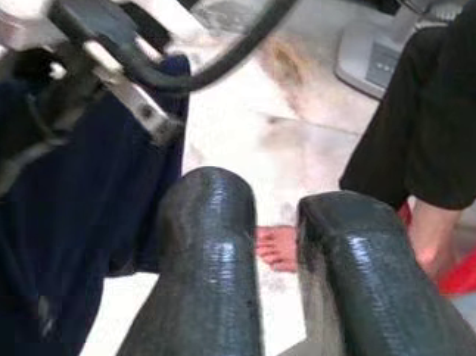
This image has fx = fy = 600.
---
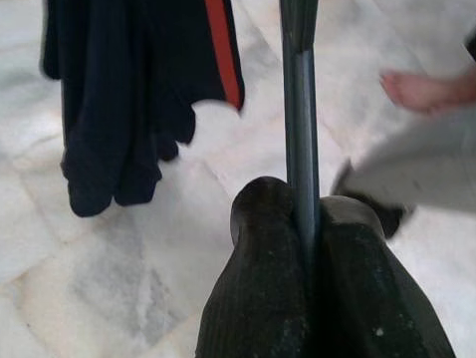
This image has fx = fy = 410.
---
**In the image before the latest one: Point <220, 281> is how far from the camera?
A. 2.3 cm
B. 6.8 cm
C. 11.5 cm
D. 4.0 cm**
B

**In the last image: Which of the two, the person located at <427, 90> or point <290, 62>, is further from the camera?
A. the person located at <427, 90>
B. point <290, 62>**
A

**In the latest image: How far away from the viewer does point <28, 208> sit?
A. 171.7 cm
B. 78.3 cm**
B

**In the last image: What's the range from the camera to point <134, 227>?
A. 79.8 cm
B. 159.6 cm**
A

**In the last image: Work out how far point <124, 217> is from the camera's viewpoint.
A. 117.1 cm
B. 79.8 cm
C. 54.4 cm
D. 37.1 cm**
B

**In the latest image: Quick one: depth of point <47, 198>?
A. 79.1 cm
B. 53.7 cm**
A

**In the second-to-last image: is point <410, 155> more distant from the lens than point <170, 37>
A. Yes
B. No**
A

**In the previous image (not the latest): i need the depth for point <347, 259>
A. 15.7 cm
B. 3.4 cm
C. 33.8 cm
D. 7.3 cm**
D

